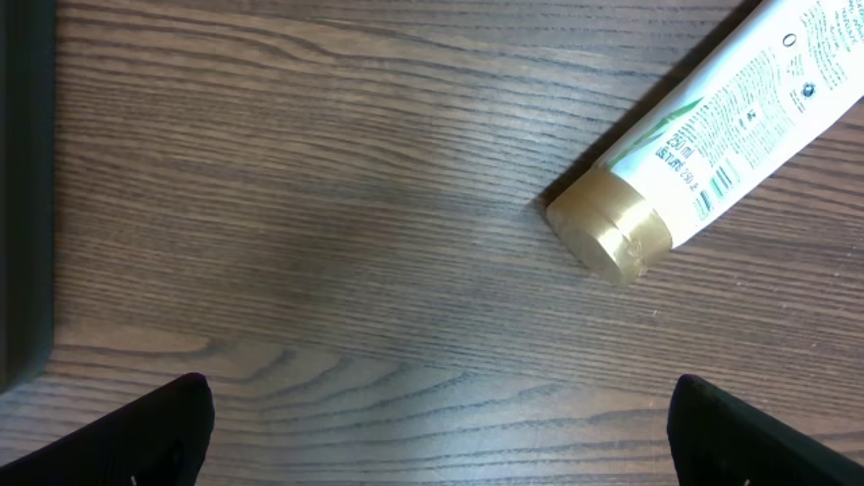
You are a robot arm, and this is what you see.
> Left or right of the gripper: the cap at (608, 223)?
right
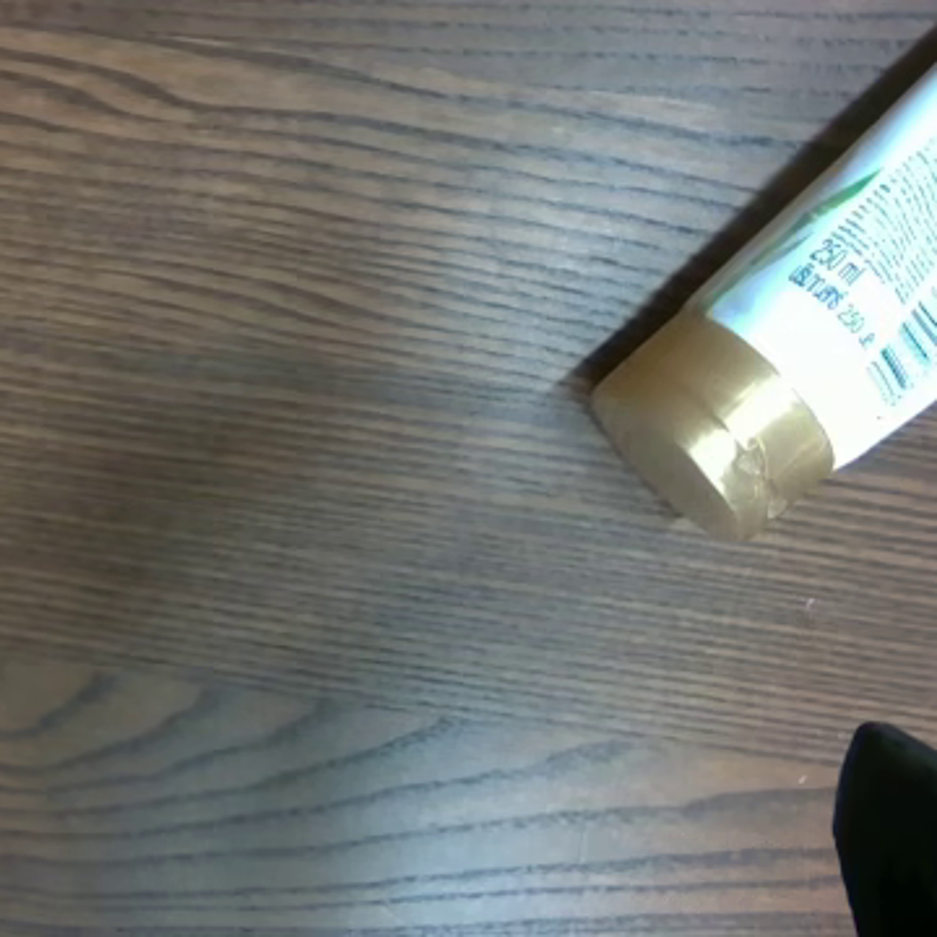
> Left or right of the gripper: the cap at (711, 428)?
right
